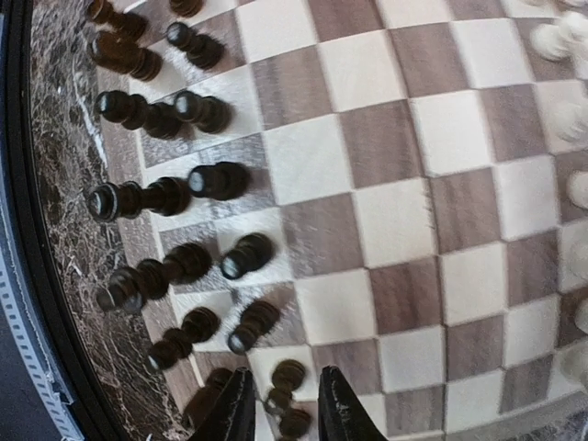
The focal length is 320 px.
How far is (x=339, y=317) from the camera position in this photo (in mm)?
125

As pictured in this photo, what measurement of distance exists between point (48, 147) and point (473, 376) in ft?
0.98

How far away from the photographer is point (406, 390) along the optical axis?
0.12 m

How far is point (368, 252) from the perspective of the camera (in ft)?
0.39

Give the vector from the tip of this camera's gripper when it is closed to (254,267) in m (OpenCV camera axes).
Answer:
(-0.012, -0.035, 0.021)

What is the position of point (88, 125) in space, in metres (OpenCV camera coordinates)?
(-0.129, -0.063, 0.172)

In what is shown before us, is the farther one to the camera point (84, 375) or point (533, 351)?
point (84, 375)

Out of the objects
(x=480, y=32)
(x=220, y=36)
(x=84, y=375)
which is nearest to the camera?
(x=480, y=32)

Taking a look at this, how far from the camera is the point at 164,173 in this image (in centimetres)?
13.5

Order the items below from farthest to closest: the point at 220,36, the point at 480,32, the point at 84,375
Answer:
1. the point at 84,375
2. the point at 220,36
3. the point at 480,32

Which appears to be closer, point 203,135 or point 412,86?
point 412,86

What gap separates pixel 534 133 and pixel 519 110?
0.037 ft

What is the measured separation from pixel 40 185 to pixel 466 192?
26.9 centimetres

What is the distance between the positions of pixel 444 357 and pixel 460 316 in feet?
0.07

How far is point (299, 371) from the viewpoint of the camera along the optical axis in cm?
12.8

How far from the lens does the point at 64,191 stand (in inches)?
7.20

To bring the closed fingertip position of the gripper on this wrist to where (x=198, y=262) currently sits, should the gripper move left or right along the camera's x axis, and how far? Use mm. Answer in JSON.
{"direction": "left", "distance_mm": 37}

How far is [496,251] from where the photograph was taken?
10.6 cm

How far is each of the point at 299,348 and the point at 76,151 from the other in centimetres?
18.5

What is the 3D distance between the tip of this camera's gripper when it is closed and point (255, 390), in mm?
56

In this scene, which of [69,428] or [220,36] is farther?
[69,428]

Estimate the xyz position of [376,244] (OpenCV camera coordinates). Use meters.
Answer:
(0.035, 0.009, 0.118)

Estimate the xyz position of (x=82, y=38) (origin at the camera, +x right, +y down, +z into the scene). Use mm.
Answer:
(-146, -132, 167)

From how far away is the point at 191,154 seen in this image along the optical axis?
5.15 inches

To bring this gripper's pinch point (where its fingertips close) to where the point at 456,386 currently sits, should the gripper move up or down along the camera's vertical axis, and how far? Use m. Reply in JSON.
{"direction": "down", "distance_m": 0.023}

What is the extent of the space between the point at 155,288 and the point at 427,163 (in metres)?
0.11

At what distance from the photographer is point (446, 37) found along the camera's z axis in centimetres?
10.0
